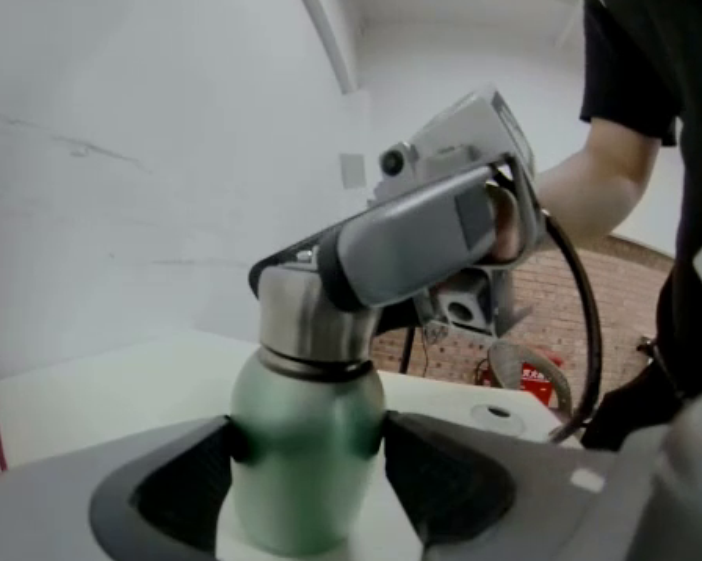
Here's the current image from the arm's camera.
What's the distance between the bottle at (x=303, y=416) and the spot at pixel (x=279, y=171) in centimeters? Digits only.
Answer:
77.0
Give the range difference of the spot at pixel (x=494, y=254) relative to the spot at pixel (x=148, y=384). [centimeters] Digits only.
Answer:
-6.4
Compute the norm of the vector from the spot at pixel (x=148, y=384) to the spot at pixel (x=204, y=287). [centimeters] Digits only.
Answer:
27.5
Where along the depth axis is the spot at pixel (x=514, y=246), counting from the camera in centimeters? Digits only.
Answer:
11.5
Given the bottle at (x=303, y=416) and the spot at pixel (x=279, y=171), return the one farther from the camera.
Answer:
spot at pixel (x=279, y=171)
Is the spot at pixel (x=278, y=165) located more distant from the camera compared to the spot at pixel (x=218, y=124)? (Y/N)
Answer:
Y
